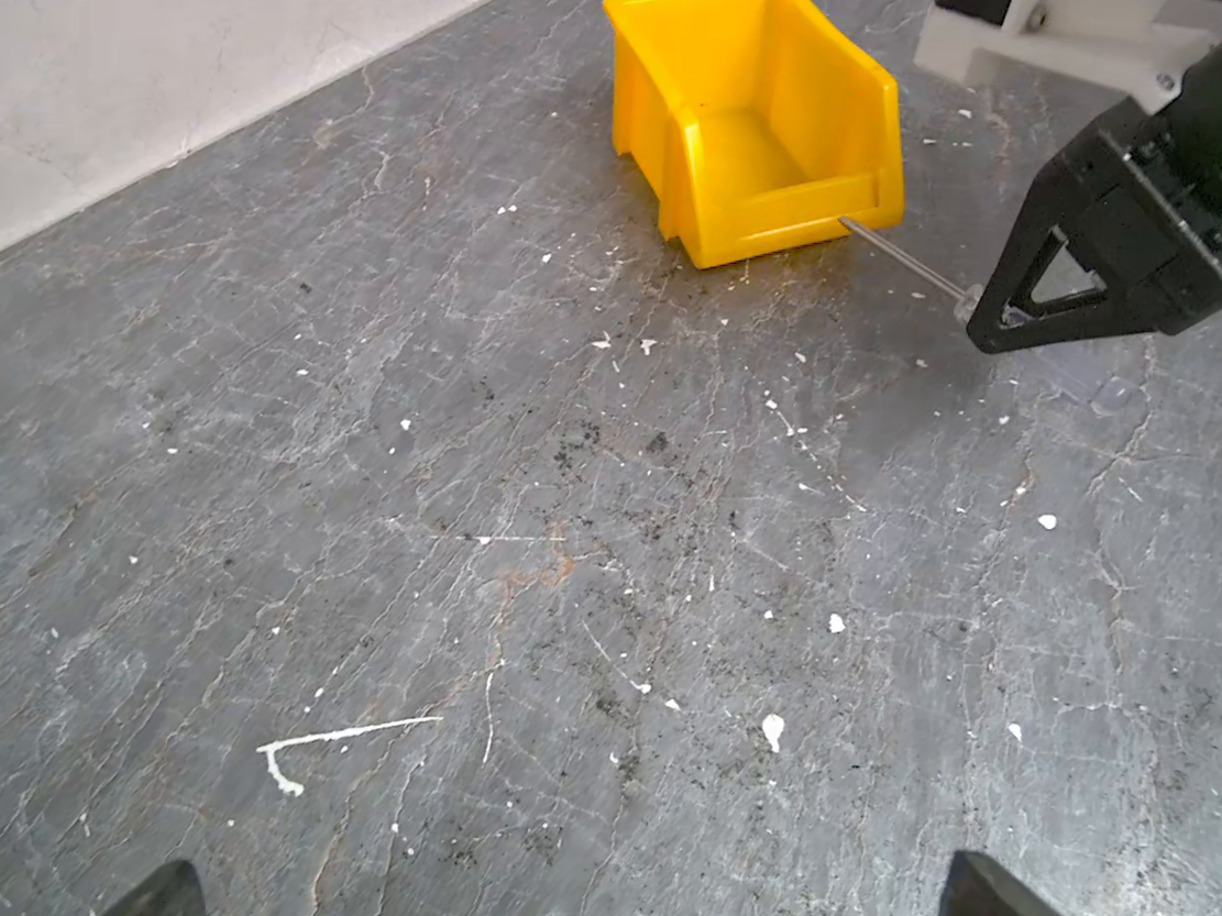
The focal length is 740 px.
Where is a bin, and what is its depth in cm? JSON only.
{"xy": [750, 133], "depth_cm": 49.8}
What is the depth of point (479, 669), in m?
0.300
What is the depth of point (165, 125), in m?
0.520
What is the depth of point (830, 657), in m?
0.298
